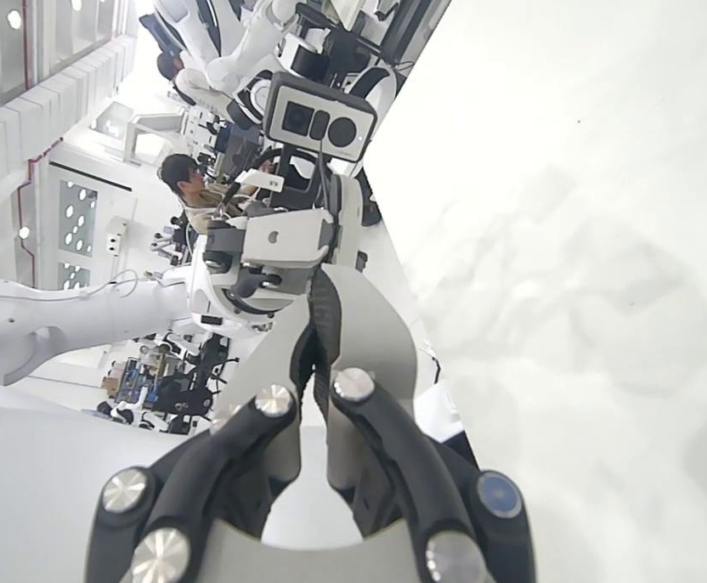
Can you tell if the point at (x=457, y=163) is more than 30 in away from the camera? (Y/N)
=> N.
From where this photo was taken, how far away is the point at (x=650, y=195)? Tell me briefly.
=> Around 8.5 in.
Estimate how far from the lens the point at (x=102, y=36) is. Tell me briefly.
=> Estimated at 182.5 in.
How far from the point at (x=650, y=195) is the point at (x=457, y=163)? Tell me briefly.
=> Just about 7.9 in.
